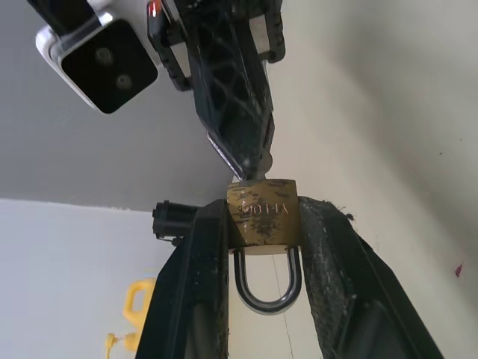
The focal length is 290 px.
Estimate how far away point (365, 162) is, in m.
0.221
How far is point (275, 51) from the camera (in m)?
0.133
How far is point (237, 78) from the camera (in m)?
0.103
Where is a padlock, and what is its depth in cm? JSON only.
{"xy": [266, 227], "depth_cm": 8.9}
